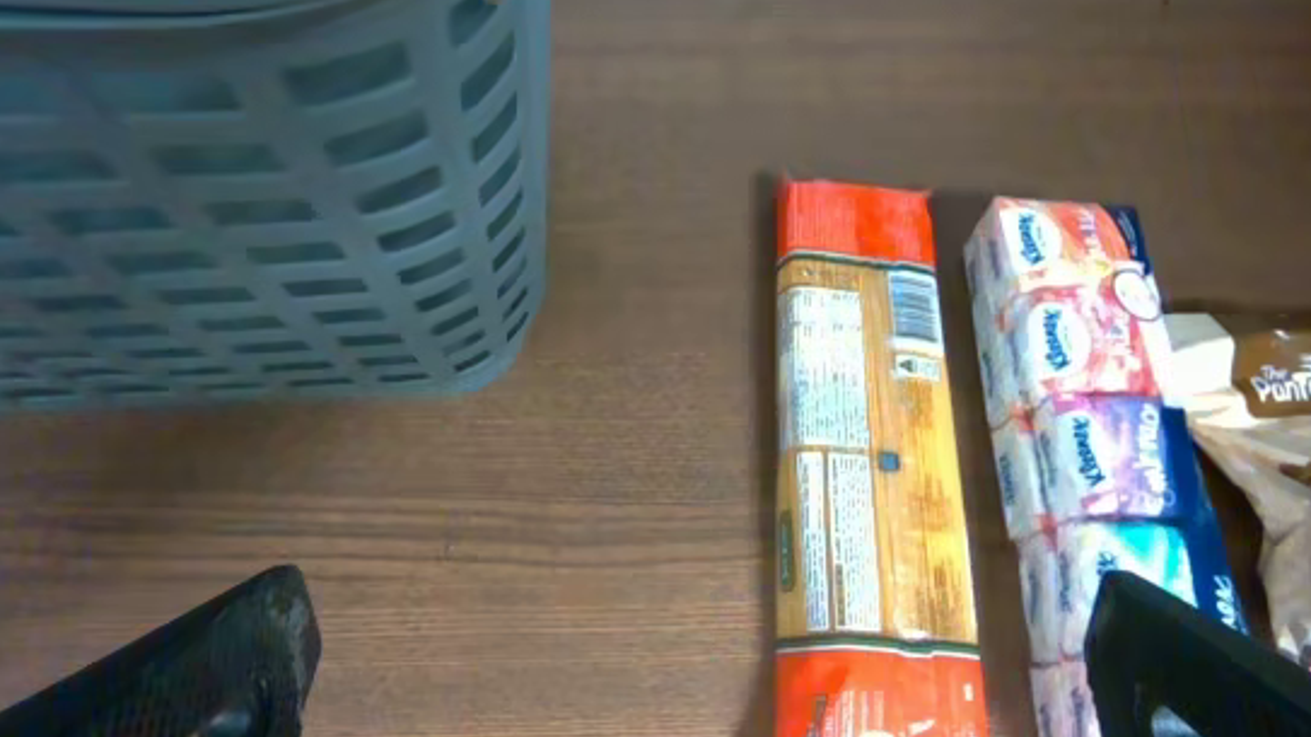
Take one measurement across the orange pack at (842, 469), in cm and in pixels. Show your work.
True span ≈ 8.1 cm
Edges: (778, 469), (957, 469)
Apparent span = 957 - 778 = 179 px
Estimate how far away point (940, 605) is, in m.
0.32
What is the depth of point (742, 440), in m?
0.38
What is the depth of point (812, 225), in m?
0.40
